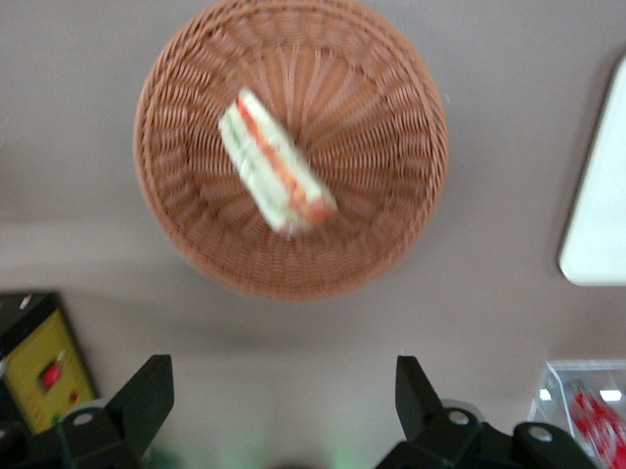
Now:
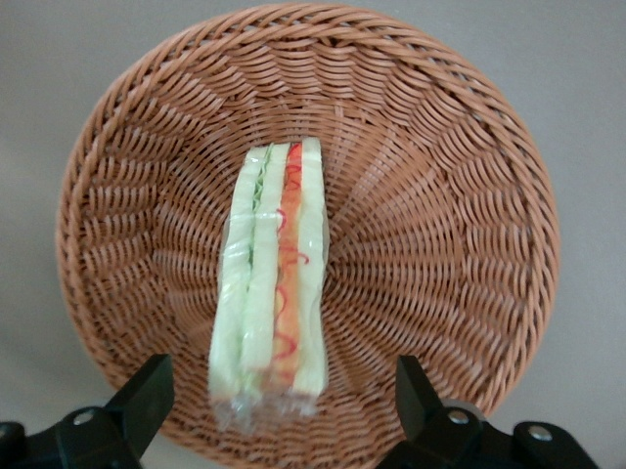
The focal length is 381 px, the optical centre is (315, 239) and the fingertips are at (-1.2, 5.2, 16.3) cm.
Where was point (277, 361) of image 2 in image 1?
[292, 194]
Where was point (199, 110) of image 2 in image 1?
[179, 123]
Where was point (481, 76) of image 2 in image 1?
out of view
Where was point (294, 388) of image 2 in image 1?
[308, 201]
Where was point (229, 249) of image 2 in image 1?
[242, 169]
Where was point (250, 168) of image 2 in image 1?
[225, 129]
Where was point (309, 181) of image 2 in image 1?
[254, 111]
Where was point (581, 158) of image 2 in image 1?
out of view
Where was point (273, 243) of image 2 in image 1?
[259, 152]
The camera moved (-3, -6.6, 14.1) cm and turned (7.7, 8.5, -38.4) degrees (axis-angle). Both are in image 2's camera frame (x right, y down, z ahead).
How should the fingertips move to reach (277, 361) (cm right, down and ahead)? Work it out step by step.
Match in image 1: (292, 194)
Lens distortion: small
Corrected for the turn = (292, 194) rotated by (-7.7, -8.5, 38.4) degrees = (256, 219)
Shift in y = 219 − 361 = -142 px
Pixels from centre = 219 − 239 = -20 px
Depth = (focal length × move down − pixels from centre × move ahead) ÷ shift = (381 × (-6.6) − (-20) × 14.1) ÷ (-142) = (-2514.6 − (-282)) ÷ (-142) = -2232.6 ÷ (-142) = 15.7 cm
Right of the camera = (x − centre x) × depth ÷ focal length = (277 − 315) × 15.7 ÷ 381 = -1.6 cm
Down from the camera = (y − centre y) × depth ÷ focal length = (361 − 239) × 15.7 ÷ 381 = 5.0 cm
Offset = (right, down, depth) − fingertips = (-1.6, 5.0, 15.7) − (-1.2, 5.2, 16.3) = (-0.4, -0.2, -0.6) cm
Between the fingers? yes
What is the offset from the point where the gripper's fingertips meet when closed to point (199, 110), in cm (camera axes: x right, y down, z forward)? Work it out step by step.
Match in image 1: (179, 123)
Lens distortion: small, but the point shifts too little to triangulate reliably
Estimated depth ≈ 23.4 cm
Right of the camera = (x − centre x) × depth ÷ focal length = (199 − 315) × 23.4 ÷ 381 = -7.1 cm
Down from the camera = (y − centre y) × depth ÷ focal length = (110 − 239) × 23.4 ÷ 381 = -7.9 cm
Offset = (right, down, depth) − fingertips = (-7.1, -7.9, 23.4) − (-1.2, 5.2, 16.3) = (-5.9, -13.1, 7.1) cm
Between the fingers? no
